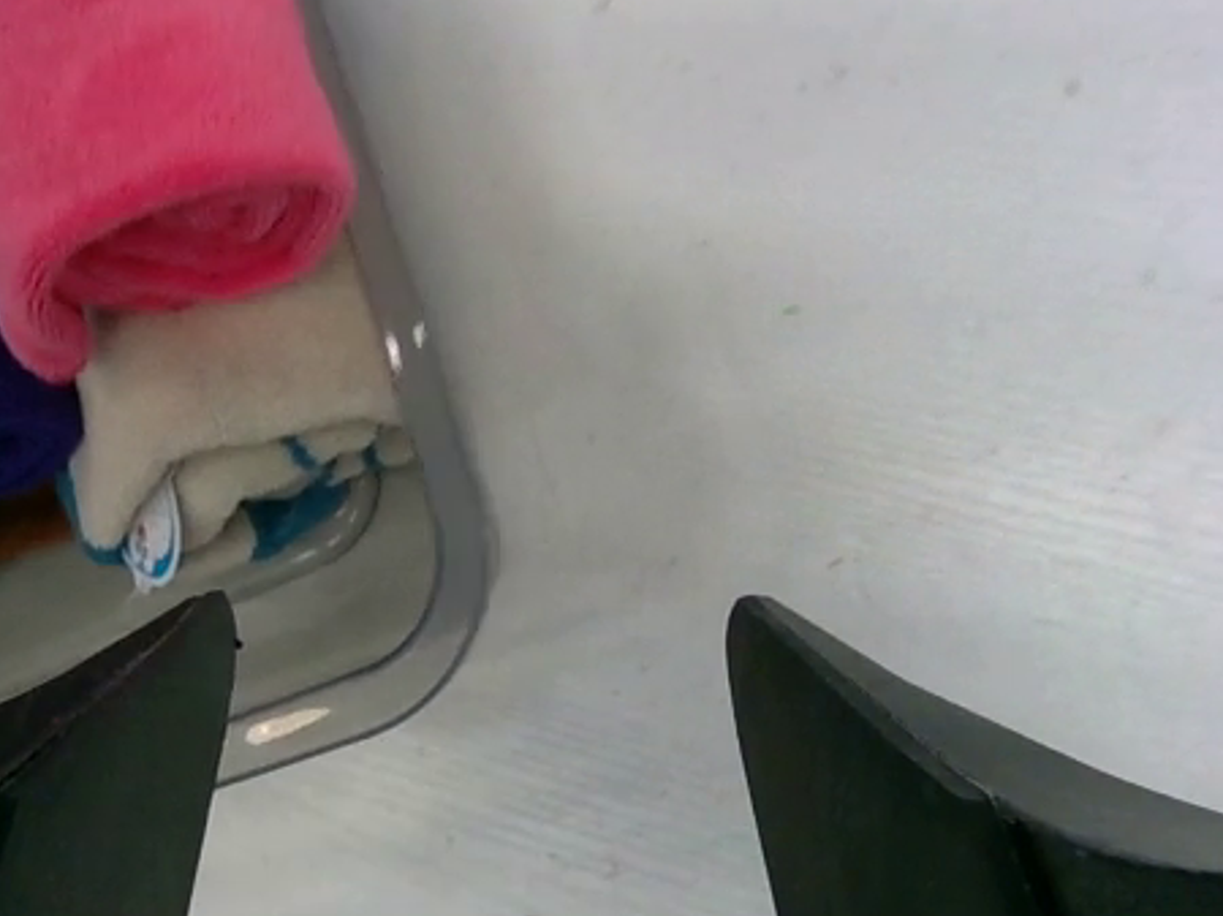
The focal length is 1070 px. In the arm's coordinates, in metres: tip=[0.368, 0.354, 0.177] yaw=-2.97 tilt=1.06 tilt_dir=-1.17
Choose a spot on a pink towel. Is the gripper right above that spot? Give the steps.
Pink towel: pixel (145, 153)
Where the gripper would land: (703, 637)
Offset right in the picture ≈ -0.083 m
Offset up in the picture ≈ 0.096 m
Picture right, in the arm's axes = (cos(yaw), sin(yaw)) = (cos(-2.97), sin(-2.97)) = (-0.985, -0.171)
Picture up, in the arm's axes = (-sin(yaw), cos(yaw)) = (0.171, -0.985)
Move = offset right × picture right + offset up × picture up = -0.083 × (-0.985, -0.171) + 0.096 × (0.171, -0.985) = (0.098, -0.080) m
Target = tip + move = (0.368, 0.354) + (0.098, -0.080) = (0.466, 0.274) m
Length of the move = √(0.098² + (-0.080)²) = 0.127 m
Lined up (within 0.02 m)? 0.127 ≥ 0.02, so no
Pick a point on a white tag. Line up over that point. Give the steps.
White tag: pixel (156, 534)
Where the gripper would land: (703, 637)
Offset right in the picture ≈ -0.132 m
Offset up in the picture ≈ 0.027 m
Picture right, in the arm's axes = (cos(yaw), sin(yaw)) = (cos(-2.97), sin(-2.97)) = (-0.985, -0.171)
Picture up, in the arm's axes = (-sin(yaw), cos(yaw)) = (0.171, -0.985)
Move = offset right × picture right + offset up × picture up = -0.132 × (-0.985, -0.171) + 0.027 × (0.171, -0.985) = (0.135, -0.004) m
Target = tip + move = (0.368, 0.354) + (0.135, -0.004) = (0.503, 0.350) m
Length of the move = √(0.135² + (-0.004)²) = 0.135 m
Lined up before the move (within 0.02 m)? 0.135 ≥ 0.02, so no
